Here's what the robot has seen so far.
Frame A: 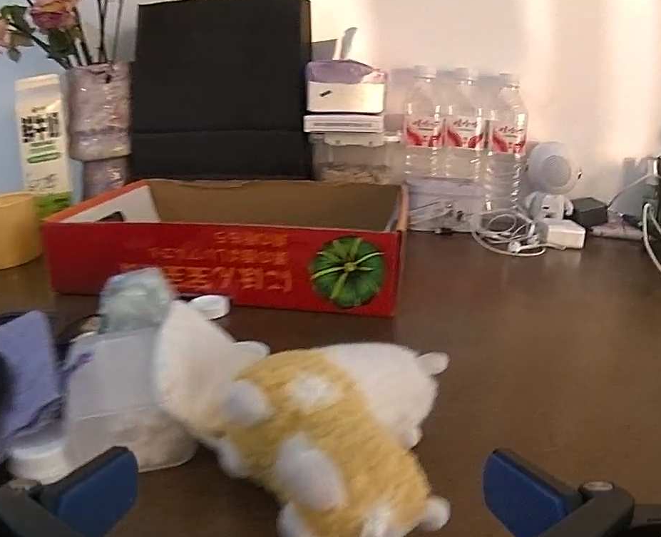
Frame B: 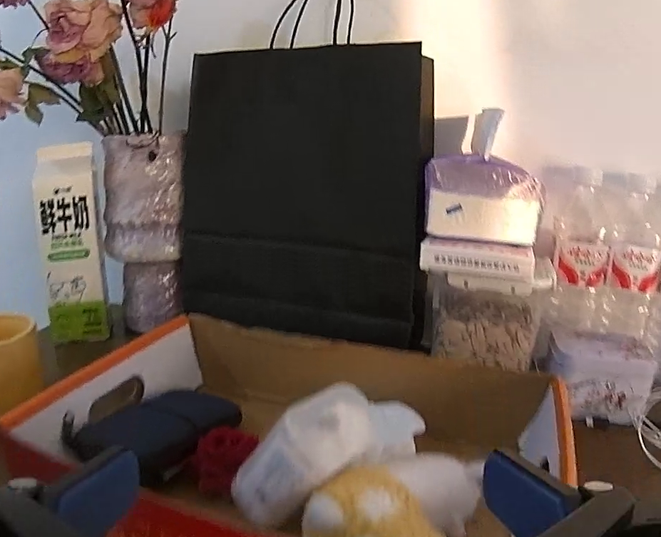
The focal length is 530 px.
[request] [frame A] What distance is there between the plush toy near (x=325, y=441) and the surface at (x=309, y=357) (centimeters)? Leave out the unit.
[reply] 5.2
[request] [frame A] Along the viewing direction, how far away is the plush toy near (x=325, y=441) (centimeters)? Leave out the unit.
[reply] 19.1
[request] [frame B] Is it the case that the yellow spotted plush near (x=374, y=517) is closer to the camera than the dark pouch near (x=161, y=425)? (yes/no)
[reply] Yes.
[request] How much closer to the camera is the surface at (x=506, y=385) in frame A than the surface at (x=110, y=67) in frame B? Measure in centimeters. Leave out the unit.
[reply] 17.4
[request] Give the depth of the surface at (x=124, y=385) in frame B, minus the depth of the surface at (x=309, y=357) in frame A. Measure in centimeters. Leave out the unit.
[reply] 15.3
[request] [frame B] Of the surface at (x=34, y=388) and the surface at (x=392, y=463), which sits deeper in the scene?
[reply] surface at (x=34, y=388)
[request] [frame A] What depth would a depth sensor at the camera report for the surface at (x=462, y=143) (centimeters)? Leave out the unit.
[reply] 74.8
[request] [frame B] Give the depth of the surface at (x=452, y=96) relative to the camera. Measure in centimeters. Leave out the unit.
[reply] 55.9
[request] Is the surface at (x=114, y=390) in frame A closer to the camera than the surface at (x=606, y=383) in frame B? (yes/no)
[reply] Yes.
